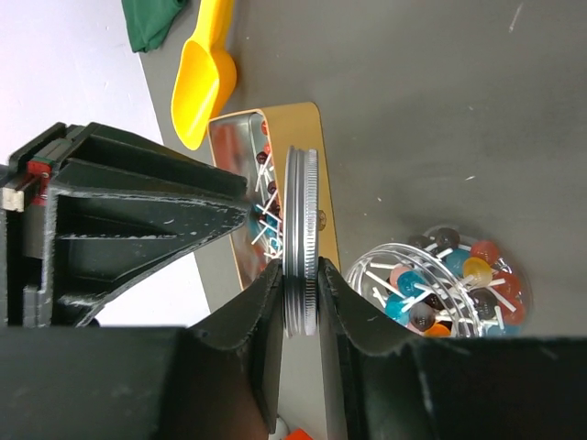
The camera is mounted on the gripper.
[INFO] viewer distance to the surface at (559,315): 0.181m
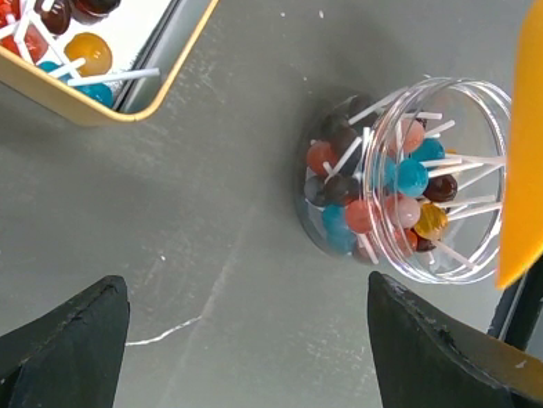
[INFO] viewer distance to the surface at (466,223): 0.311m
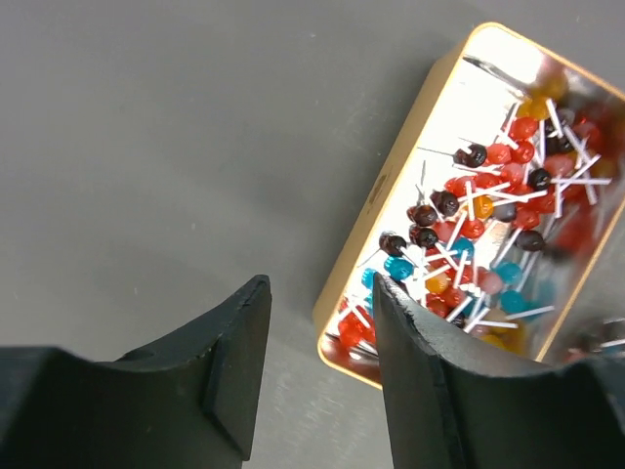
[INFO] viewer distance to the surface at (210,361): 0.074m
